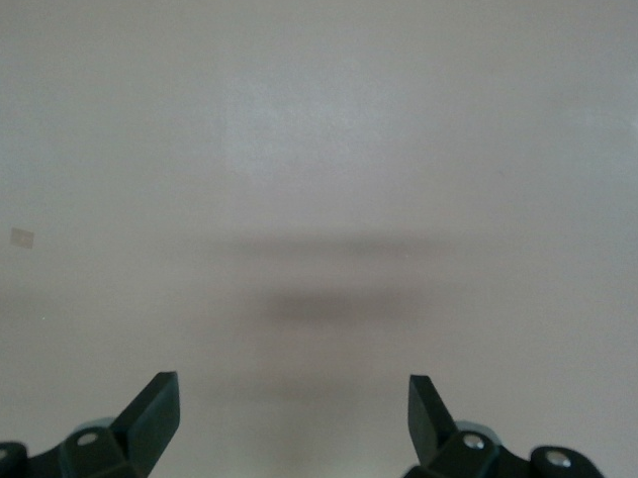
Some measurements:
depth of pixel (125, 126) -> About 0.510m.
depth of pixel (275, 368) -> About 0.564m.
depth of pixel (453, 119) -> About 0.514m.
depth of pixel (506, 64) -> About 0.503m.
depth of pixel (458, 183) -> About 0.527m.
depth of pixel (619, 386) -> About 0.574m.
